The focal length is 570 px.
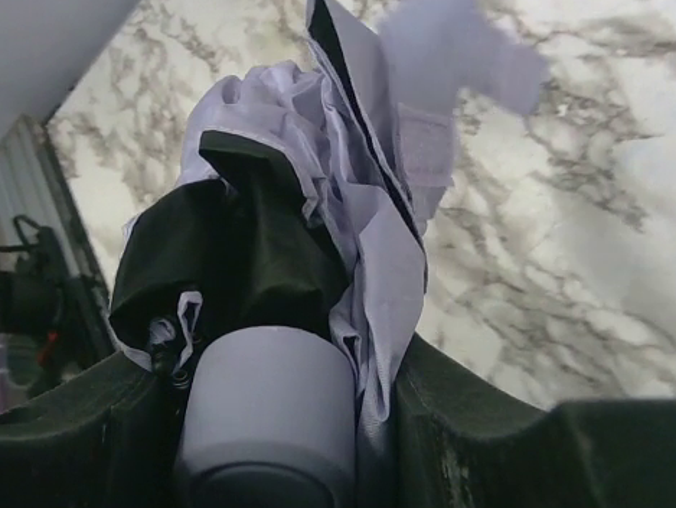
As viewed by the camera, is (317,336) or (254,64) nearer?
(317,336)

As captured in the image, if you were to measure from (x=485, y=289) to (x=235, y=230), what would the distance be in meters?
0.29

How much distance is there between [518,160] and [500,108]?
4.0 cm

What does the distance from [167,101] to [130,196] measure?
0.347 feet

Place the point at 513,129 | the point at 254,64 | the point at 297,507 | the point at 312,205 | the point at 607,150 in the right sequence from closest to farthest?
the point at 297,507
the point at 312,205
the point at 607,150
the point at 513,129
the point at 254,64

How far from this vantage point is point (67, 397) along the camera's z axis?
8.1 cm

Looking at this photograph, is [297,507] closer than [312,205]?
Yes

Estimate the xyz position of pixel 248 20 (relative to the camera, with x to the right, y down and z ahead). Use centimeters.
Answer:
(-8.6, -22.4, 53.2)

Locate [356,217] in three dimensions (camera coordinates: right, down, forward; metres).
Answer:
(0.004, -0.008, 0.117)

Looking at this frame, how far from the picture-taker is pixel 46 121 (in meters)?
0.70

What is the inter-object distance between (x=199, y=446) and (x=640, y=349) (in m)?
0.30

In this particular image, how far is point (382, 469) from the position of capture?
0.285 ft

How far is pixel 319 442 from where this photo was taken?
0.08 m

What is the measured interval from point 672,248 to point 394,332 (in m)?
0.28

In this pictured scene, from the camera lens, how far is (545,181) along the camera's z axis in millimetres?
361

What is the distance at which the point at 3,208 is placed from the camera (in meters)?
0.70

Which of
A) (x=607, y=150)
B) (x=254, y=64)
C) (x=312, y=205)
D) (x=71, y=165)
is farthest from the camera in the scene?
(x=71, y=165)

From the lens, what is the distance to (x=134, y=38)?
24.70 inches

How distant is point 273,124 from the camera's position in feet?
0.42

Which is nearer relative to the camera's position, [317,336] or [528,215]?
[317,336]

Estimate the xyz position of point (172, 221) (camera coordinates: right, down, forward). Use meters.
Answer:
(-0.030, -0.006, 0.101)

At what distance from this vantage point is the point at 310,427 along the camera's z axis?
7.9 centimetres

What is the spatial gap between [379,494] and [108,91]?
25.39 inches
